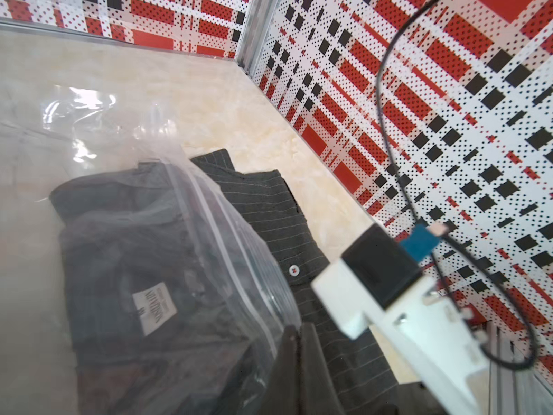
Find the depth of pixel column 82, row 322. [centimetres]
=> approximately 16.9 cm
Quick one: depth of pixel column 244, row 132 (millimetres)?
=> approximately 392 mm
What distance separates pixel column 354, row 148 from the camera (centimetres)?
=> approximately 47.5 cm
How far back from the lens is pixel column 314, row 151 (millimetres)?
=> approximately 542 mm
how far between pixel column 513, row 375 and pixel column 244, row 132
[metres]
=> approximately 0.563 m
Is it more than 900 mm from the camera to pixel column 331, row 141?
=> no
